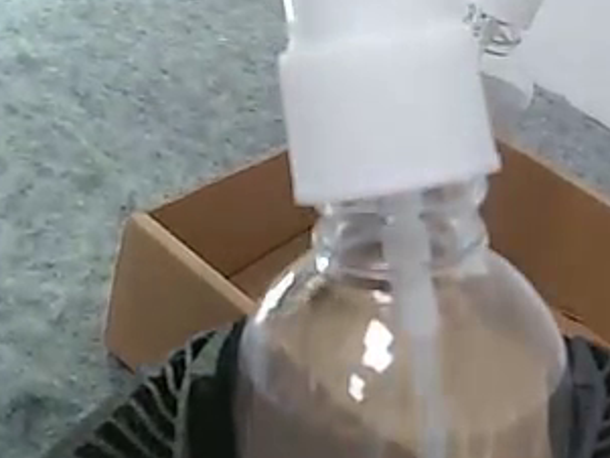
At what distance from the camera does the point at <276, 367> appear? Reply in plain English.
=> From the viewpoint of this photo, the point at <276, 367> is 11.2 centimeters away.
Depth order question: does the point at <339, 110> come after the point at <499, 88> going away from the camera? (Y/N)
=> N
From the camera, how far is the point at <477, 345>? Reply in plain English.
=> The depth at the point at <477, 345> is 10.5 centimeters.
Is the separation between the point at <142, 100> and the camera under 22 centimeters? (Y/N)
=> N
Pick the nearer of the point at <448, 138> and the point at <582, 165>. Reply in plain English.
=> Looking at the point at <448, 138> and the point at <582, 165>, what sits nearer the lens is the point at <448, 138>.
Between the point at <477, 345> and the point at <276, 367>, what's the distance? Reply in plain English.
=> The distance of the point at <477, 345> from the point at <276, 367> is about 2.4 centimeters.
